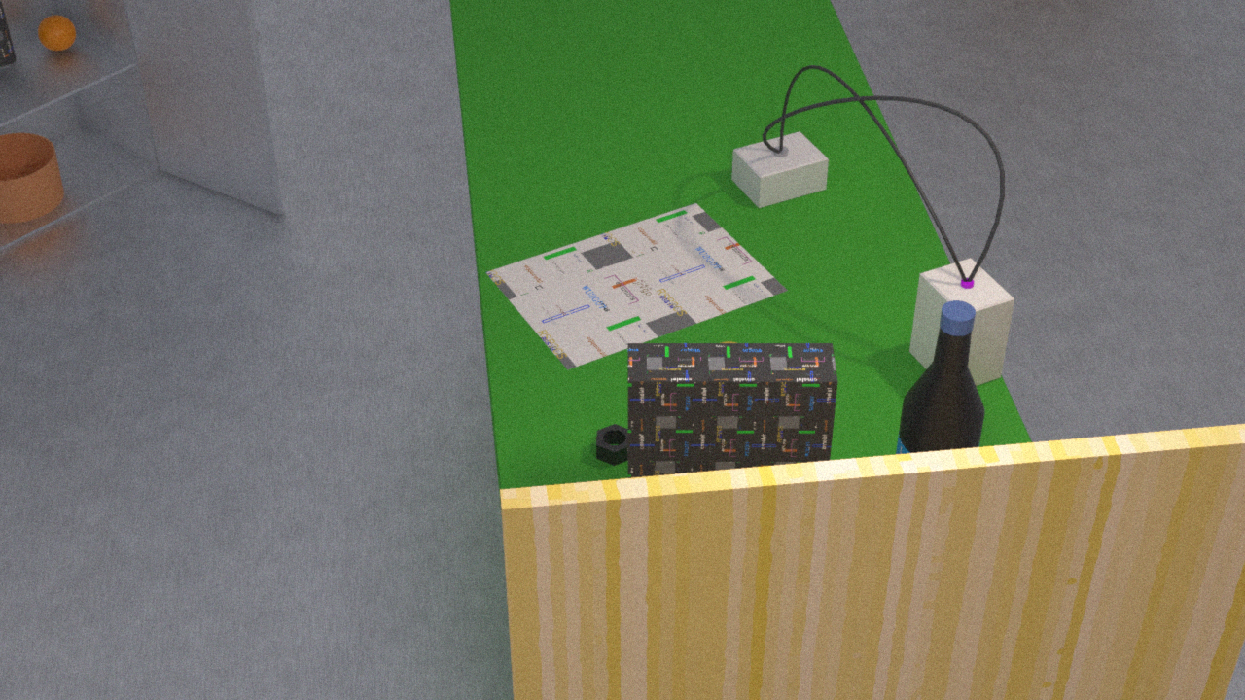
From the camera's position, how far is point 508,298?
6.715ft

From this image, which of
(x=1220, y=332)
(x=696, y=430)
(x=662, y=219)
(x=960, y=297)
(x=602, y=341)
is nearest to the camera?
(x=696, y=430)

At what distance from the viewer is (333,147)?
3.481 meters

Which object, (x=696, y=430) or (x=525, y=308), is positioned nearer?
(x=696, y=430)

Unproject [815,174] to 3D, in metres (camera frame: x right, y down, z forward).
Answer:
(0.245, -0.223, 2.197)

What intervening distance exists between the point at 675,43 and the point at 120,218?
4.285ft

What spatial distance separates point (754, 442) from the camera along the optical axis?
154.6cm

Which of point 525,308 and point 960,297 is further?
point 525,308

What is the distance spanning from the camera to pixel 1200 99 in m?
3.616

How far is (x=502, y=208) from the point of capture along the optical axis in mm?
2192

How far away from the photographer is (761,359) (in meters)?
1.523

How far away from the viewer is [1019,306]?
121.03 inches

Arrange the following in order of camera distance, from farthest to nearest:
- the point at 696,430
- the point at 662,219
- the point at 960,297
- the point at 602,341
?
1. the point at 662,219
2. the point at 602,341
3. the point at 960,297
4. the point at 696,430

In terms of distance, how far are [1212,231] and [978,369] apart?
1.543 meters

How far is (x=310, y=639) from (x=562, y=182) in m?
0.771

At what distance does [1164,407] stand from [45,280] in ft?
6.490

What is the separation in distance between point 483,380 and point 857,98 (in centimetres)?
116.8

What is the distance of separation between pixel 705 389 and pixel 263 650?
118.8cm

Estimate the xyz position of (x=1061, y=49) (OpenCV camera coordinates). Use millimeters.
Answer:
(960, -658, 3781)

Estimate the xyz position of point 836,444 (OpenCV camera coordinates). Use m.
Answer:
(0.229, 0.101, 1.849)

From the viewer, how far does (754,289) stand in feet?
6.760

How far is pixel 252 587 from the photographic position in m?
2.557

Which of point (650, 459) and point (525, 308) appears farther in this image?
point (525, 308)
